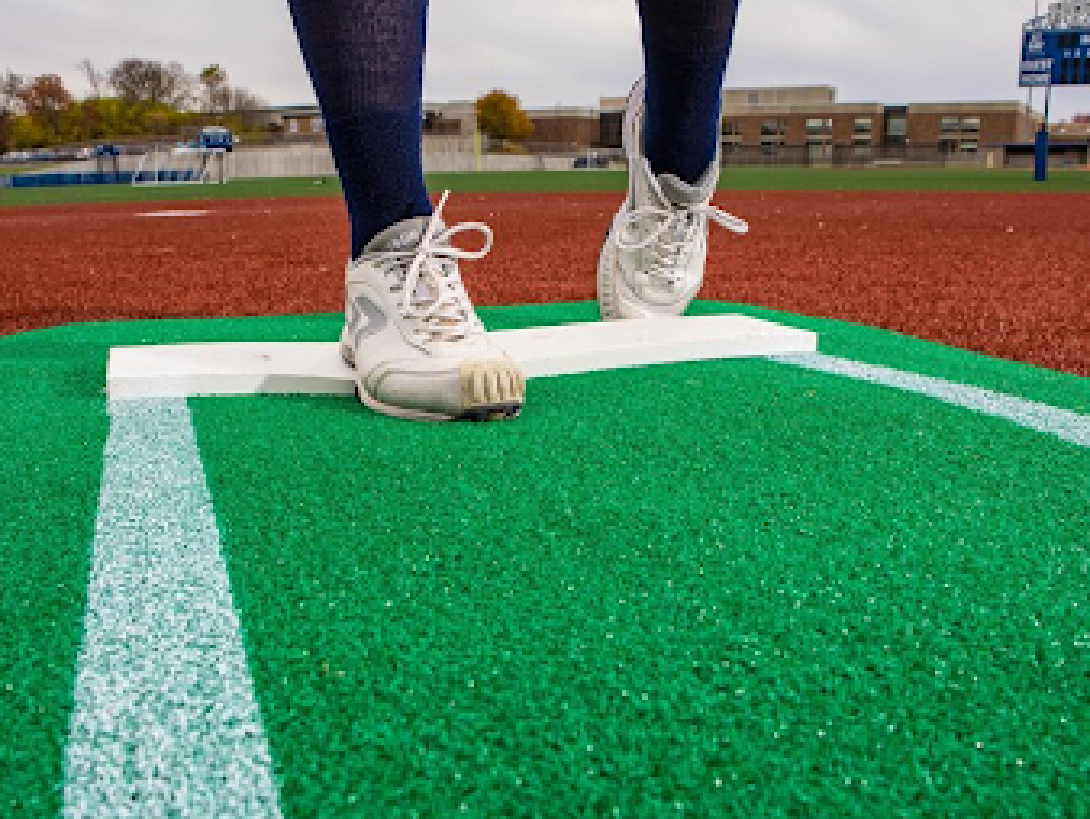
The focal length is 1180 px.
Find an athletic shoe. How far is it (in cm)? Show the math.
Position in the image: (656, 233)
Opposite edges: (643, 78), (646, 317)
Size in pixels = sqrt((646 - 643)**2 + (317 - 78)**2) = 239 px
True size ~ 23.3 cm
Distance = focal length * true size / size in pixels = 1180 * 23.3 / 239 = 115.0 cm
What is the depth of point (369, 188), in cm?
86.4
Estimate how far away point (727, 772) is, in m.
0.443
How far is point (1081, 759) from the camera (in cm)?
45.0
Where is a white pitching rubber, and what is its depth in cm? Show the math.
Position in the image: (520, 346)
Opposite edges: (108, 378), (817, 340)
Size in pixels = sqrt((817 - 108)**2 + (378 - 340)**2) = 710 px
True size ~ 58.3 cm
Distance = focal length * true size / size in pixels = 1180 * 58.3 / 710 = 96.9 cm
